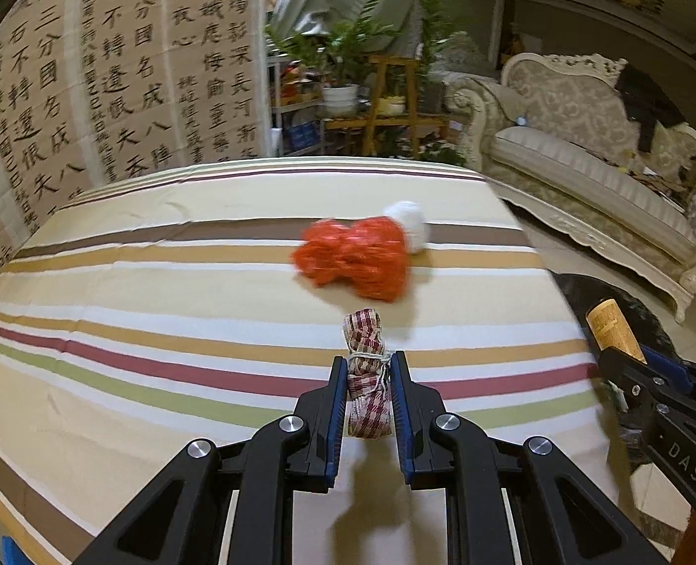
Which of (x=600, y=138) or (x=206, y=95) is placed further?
(x=600, y=138)

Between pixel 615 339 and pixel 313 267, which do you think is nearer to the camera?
pixel 615 339

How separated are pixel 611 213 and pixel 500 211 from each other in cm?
131.7

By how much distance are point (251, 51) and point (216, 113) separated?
0.249 meters

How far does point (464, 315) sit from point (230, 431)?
0.160 metres

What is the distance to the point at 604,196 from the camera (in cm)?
100.1

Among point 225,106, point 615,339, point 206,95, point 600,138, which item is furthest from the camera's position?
point 600,138

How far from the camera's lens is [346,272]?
19.5cm

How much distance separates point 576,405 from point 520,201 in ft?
5.105

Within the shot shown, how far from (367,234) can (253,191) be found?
0.649ft

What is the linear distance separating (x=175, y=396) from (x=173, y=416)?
0.044 feet

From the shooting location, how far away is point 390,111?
1136mm

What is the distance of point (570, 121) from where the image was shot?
1343 mm

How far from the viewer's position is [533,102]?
1467 millimetres

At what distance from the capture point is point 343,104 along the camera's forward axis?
3.522 feet

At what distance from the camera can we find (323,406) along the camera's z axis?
0.086 m

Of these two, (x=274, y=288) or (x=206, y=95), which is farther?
(x=206, y=95)

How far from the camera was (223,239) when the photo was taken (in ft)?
0.844

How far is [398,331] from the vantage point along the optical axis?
184mm

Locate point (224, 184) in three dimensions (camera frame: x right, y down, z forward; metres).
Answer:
(-0.157, -0.124, 0.349)

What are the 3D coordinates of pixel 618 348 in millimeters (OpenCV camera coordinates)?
(151, 36, 117)

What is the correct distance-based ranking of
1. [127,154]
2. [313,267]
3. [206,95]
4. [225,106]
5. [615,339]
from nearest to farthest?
[615,339]
[313,267]
[127,154]
[206,95]
[225,106]

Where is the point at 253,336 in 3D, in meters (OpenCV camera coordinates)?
(-0.059, 0.033, 0.181)
